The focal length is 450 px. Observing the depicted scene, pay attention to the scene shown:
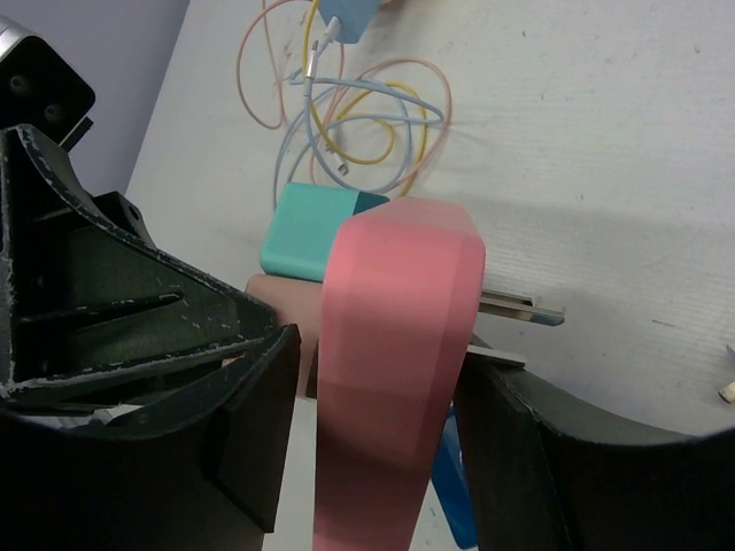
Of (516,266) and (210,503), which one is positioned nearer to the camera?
(210,503)

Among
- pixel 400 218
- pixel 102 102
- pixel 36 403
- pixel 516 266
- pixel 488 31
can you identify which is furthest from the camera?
pixel 102 102

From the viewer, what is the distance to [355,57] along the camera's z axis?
0.407m

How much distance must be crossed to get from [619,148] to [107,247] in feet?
0.843

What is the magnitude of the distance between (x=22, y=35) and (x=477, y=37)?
0.274 metres

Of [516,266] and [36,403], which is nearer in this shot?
[36,403]

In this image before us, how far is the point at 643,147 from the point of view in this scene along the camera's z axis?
243 millimetres

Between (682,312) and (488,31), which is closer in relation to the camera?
(682,312)

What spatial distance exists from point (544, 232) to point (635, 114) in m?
0.080

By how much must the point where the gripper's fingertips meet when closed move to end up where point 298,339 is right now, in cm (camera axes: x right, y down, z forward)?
(-2.4, 0.1, -0.1)

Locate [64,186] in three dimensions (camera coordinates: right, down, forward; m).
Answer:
(-0.110, -0.034, 0.157)

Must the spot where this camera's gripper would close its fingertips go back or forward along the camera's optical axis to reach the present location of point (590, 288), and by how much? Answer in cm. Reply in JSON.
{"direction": "forward", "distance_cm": 9.5}

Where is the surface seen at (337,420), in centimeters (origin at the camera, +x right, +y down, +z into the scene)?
(-0.9, 3.1, 10.0)

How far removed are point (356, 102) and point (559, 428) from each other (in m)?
0.376

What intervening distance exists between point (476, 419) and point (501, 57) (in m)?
0.284

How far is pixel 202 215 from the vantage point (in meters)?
0.515

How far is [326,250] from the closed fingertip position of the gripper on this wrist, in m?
0.036

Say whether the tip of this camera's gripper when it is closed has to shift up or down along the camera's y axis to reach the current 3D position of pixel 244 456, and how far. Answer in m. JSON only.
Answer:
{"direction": "down", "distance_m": 0.017}

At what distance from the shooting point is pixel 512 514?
0.268ft

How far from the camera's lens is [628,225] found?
24.0 cm

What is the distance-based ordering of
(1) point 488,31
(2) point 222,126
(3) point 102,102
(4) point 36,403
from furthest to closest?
(3) point 102,102, (2) point 222,126, (1) point 488,31, (4) point 36,403

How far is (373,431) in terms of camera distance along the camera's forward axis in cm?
10.1

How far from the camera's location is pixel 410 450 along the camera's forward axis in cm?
10.4

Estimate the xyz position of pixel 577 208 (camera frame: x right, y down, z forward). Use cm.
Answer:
(11.5, -4.3, 25.8)

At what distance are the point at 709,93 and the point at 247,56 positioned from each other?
1.552ft

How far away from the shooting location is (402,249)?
0.280 ft

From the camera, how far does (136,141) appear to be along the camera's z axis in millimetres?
694
